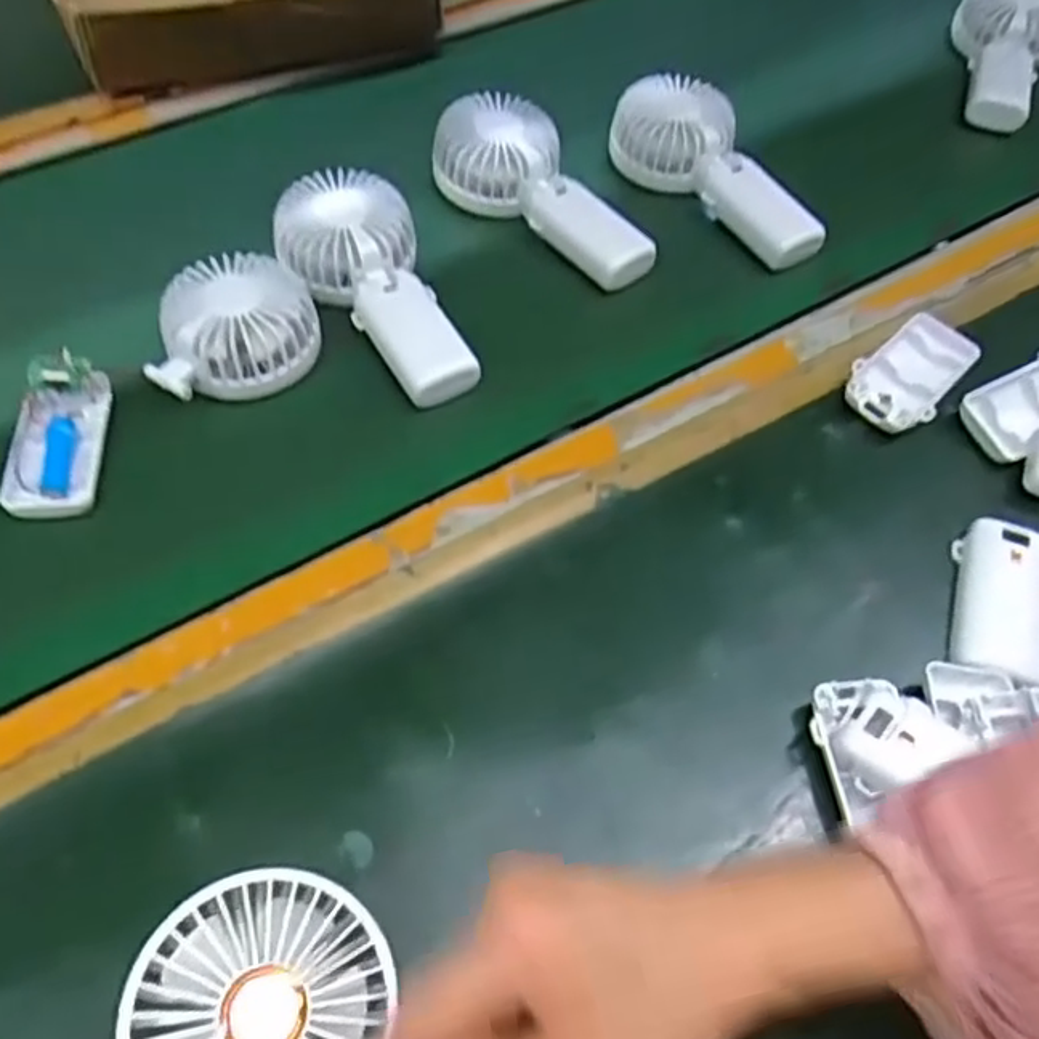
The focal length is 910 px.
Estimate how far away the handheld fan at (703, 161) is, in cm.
63.0
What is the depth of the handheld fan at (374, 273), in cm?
55.2
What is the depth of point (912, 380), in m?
0.538
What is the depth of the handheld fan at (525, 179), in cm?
61.0
